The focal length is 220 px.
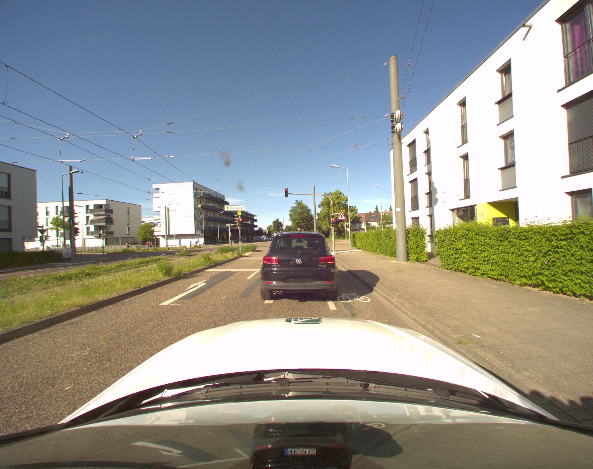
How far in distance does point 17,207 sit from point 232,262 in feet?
78.1

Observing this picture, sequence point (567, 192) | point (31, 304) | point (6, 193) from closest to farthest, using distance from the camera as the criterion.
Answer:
point (31, 304) → point (567, 192) → point (6, 193)

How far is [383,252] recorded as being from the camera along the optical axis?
14112 millimetres

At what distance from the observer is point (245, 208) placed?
777 inches

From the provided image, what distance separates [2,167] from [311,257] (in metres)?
31.0

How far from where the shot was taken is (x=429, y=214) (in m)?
15.2

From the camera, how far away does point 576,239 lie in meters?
4.22

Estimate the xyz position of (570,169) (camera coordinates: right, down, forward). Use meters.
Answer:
(8.86, -2.07, 7.28)

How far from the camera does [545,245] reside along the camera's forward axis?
476cm

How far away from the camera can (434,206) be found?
14.4 metres

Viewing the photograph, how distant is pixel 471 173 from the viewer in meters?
11.2

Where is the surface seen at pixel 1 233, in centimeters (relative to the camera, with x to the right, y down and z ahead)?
(-2613, -2, 1941)

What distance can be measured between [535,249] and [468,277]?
1936 mm

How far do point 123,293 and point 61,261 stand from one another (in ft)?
78.5

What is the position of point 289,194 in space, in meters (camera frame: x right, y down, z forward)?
(-0.98, -3.43, 19.82)

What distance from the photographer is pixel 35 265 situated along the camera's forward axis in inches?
732

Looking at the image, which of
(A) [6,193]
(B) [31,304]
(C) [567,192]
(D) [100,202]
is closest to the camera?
(B) [31,304]

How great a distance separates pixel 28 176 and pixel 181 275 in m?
26.7

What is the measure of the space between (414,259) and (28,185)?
1345 inches

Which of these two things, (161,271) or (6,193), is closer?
(161,271)

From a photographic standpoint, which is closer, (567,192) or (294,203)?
(567,192)

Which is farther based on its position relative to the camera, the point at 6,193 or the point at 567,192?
the point at 6,193

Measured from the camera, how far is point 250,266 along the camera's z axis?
441 inches
